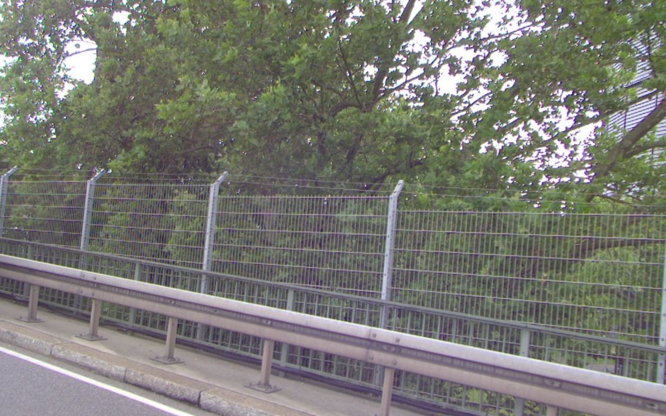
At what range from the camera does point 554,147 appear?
769 centimetres

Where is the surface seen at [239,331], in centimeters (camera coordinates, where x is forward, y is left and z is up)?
(553, 96, -121)

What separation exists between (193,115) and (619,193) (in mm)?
6345

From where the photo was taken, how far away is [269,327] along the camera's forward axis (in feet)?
17.7

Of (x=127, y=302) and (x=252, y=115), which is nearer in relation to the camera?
(x=127, y=302)

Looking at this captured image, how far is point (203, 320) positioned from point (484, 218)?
3370 millimetres

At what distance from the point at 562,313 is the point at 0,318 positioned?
711cm

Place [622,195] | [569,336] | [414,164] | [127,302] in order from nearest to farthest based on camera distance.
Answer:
1. [569,336]
2. [127,302]
3. [622,195]
4. [414,164]

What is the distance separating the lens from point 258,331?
543 cm

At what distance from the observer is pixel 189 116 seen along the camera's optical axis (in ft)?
29.6

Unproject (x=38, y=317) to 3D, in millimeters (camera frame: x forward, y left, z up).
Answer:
(7617, 4213, -1502)

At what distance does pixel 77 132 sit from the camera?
39.9ft

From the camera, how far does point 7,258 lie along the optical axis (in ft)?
29.2

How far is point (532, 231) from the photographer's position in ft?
19.2

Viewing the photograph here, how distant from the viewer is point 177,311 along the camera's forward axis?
5952 mm

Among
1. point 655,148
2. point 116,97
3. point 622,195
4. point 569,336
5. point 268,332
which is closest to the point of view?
point 569,336

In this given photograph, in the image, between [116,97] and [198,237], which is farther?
[116,97]

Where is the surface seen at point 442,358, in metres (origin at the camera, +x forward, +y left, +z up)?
(4.66, -0.91, -1.22)

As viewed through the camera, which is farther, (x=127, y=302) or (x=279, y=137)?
(x=279, y=137)

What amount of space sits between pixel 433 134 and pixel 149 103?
7195 millimetres

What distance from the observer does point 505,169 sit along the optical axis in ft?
23.6

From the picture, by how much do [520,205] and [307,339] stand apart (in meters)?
3.33

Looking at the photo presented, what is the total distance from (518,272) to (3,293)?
7.90 m
